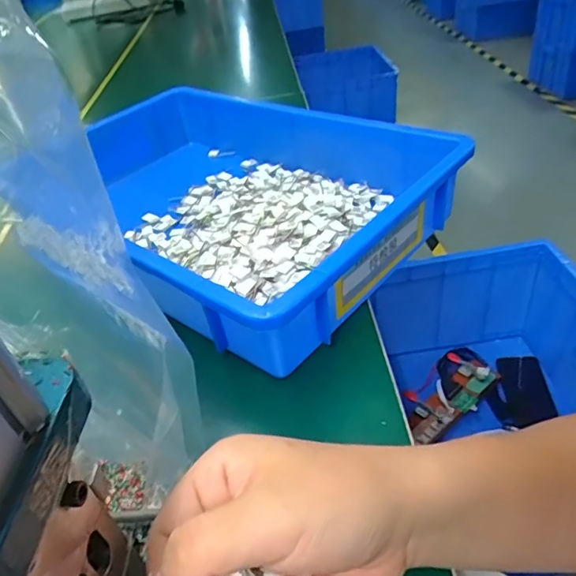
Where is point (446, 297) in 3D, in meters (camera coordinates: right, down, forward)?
(0.303, 0.019, 0.975)

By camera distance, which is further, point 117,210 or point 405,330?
point 405,330

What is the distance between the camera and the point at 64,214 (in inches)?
14.62

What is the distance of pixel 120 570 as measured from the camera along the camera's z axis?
0.204 meters

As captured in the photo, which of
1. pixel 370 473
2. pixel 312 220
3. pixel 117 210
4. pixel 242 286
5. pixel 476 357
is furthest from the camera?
pixel 476 357

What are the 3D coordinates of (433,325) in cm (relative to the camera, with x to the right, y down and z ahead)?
(29.0, 7.5, 101.6)

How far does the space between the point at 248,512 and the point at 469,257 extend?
82.5cm

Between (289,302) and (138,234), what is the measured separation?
27.2cm

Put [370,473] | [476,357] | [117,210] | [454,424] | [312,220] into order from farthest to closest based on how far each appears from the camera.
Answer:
[476,357] > [454,424] > [117,210] > [312,220] > [370,473]

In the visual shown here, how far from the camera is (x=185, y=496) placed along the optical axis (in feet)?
0.700

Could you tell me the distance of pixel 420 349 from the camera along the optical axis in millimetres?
1048

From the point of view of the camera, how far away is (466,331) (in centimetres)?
102.7

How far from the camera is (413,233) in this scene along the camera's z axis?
17.10 inches

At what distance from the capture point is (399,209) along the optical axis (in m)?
0.401

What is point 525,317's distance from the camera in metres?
1.012

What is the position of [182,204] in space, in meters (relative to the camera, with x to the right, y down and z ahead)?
(-0.118, -0.093, 0.569)

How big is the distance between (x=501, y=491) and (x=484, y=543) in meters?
0.027

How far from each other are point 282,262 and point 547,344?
71.2cm

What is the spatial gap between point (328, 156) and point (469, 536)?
0.427m

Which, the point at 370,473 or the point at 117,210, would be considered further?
the point at 117,210

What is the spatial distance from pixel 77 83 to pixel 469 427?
163.3cm

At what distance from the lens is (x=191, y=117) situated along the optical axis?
66.2 cm

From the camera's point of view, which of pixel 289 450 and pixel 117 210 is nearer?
pixel 289 450
